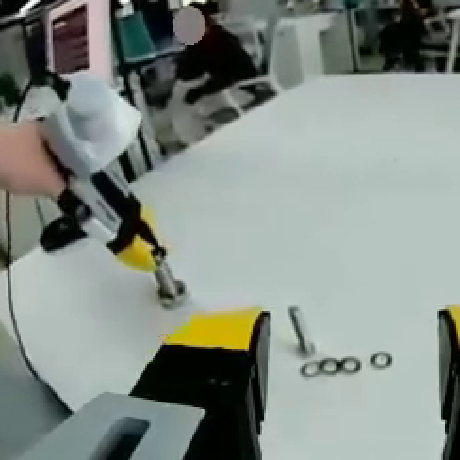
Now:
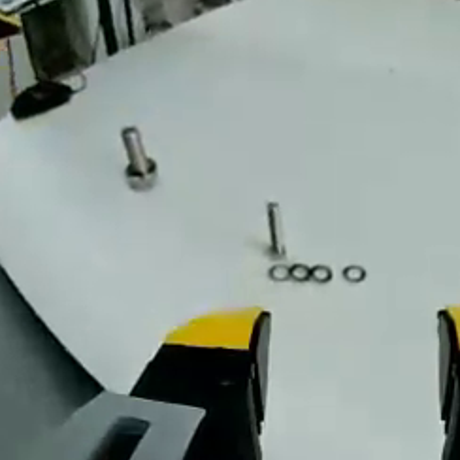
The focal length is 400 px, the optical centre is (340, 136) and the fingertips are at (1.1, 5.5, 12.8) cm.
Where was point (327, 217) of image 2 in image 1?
[349, 312]
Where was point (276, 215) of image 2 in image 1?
[298, 318]
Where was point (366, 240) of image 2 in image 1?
[389, 323]
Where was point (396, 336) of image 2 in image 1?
[425, 410]
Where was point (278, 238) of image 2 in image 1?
[304, 337]
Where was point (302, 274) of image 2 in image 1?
[332, 367]
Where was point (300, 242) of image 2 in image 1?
[327, 338]
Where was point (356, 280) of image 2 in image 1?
[383, 366]
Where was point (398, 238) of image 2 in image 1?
[419, 313]
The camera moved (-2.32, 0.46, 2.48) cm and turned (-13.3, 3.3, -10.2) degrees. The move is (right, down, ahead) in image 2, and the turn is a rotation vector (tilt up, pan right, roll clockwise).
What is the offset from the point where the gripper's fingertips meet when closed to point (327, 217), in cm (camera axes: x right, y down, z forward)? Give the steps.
Same point in image 1: (349, 312)
Lens distortion: too large to triangulate
Estimated depth ≈ 36.9 cm
Right of the camera ≈ -1.3 cm
Down from the camera ≈ 7.6 cm
Offset = (right, down, depth) − fingertips = (-1.3, 7.6, 36.9) − (1.1, 5.5, 12.8) = (-2.4, 2.1, 24.1) cm
Would closing now pinch that exact spot? no
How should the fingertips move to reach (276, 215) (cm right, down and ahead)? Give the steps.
Same point in image 1: (298, 318)
Lens distortion: too large to triangulate
Estimated depth ≈ 30.1 cm
Right of the camera ≈ -5.0 cm
Down from the camera ≈ 6.1 cm
Offset = (right, down, depth) − fingertips = (-5.0, 6.1, 30.1) − (1.1, 5.5, 12.8) = (-6.1, 0.6, 17.3) cm
Would closing now pinch that exact spot? no
